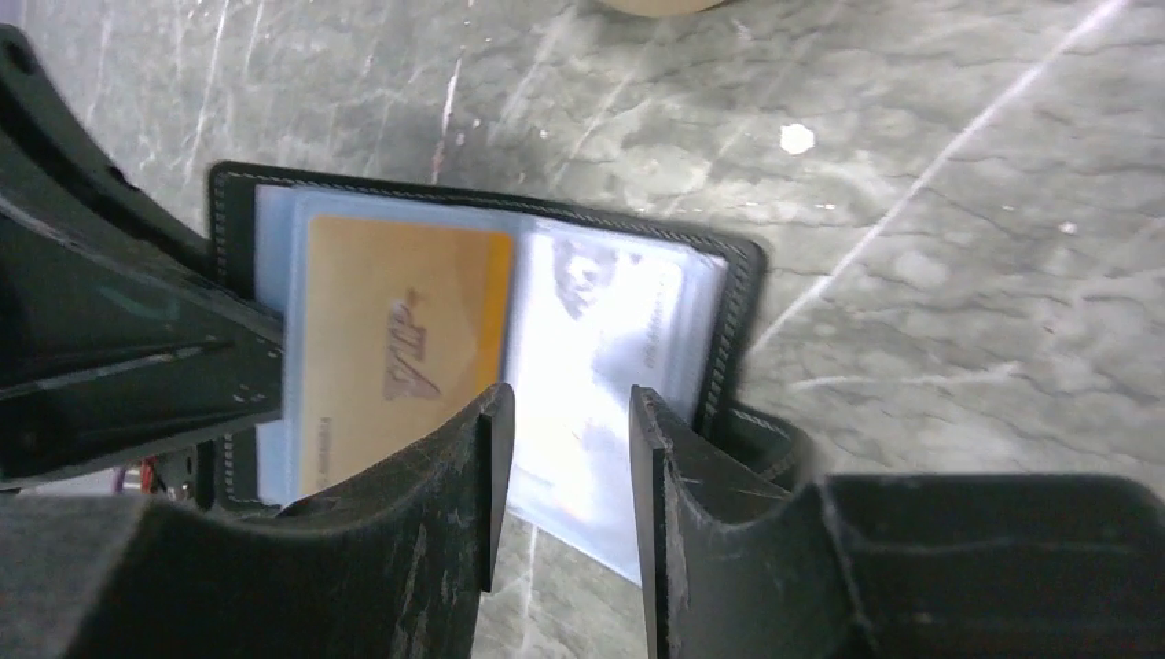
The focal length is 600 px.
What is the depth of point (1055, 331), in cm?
11.3
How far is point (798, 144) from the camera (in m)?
0.137
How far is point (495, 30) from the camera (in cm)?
18.5
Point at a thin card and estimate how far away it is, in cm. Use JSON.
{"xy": [405, 280], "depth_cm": 16.3}
